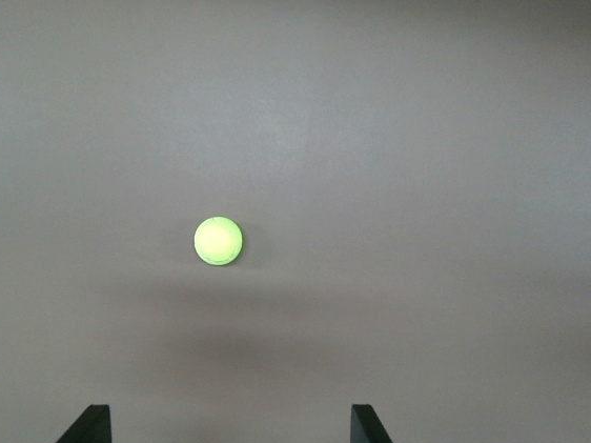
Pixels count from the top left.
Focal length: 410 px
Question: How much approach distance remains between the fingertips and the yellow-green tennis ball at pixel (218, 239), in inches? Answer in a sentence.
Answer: Along where the gripper points, the separation between its tips and the yellow-green tennis ball at pixel (218, 239) is 15.5 inches.

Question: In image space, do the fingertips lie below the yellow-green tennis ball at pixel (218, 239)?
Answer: Yes.

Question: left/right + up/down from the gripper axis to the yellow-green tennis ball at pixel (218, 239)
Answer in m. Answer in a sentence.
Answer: The alignment correction needed for the yellow-green tennis ball at pixel (218, 239) in gripper coordinates is 0.044 meters to the left and 0.052 meters up.

